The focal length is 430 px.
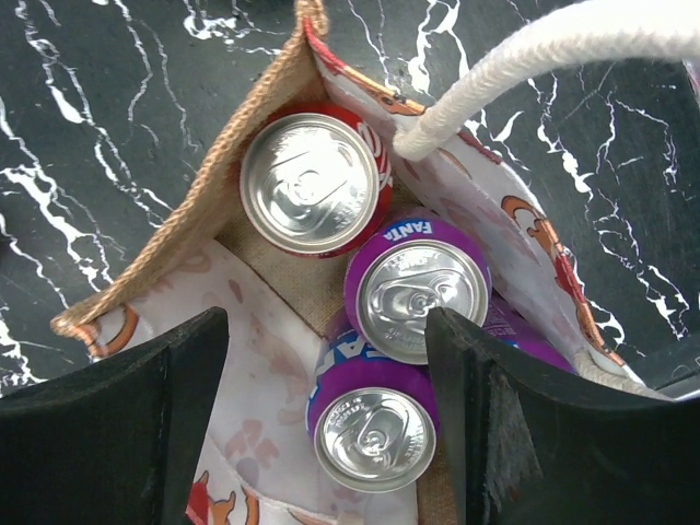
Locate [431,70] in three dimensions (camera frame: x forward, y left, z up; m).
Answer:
(0.261, -0.049, 0.119)

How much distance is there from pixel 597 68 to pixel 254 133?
0.222 meters

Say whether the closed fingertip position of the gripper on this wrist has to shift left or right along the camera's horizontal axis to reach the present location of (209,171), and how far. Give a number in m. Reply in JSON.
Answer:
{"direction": "left", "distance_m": 0.035}

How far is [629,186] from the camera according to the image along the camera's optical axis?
0.894ft

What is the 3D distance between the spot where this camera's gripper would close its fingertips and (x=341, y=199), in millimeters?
46

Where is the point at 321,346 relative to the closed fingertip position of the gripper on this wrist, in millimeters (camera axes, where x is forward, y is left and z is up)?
(132, 11, -35)

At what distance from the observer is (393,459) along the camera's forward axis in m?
0.189

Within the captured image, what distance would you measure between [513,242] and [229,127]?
0.116 m

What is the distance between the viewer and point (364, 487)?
7.51 inches

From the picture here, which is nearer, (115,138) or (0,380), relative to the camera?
(115,138)

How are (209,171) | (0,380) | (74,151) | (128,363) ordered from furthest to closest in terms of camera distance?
1. (0,380)
2. (74,151)
3. (209,171)
4. (128,363)

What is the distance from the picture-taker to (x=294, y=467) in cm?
22.1

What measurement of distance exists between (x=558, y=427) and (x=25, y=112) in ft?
1.125

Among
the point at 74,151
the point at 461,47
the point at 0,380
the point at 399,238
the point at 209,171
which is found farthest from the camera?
the point at 0,380

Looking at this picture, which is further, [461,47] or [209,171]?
[461,47]

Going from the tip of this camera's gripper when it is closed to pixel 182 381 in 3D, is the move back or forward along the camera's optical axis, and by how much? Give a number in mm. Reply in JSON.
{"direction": "back", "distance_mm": 42}

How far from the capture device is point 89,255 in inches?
11.62

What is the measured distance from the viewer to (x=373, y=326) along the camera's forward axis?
7.10 inches

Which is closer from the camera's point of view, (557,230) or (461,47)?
(461,47)

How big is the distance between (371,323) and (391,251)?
32 mm

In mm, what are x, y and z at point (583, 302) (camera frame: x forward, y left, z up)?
(135, -74, -11)

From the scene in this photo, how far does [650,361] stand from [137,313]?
32.7cm

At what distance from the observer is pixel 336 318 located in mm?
277

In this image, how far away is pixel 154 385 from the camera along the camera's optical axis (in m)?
0.091

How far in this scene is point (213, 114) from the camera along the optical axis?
0.888ft

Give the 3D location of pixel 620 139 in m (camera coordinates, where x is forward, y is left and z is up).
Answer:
(0.266, -0.168, 0.079)

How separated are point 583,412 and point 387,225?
13.4 centimetres
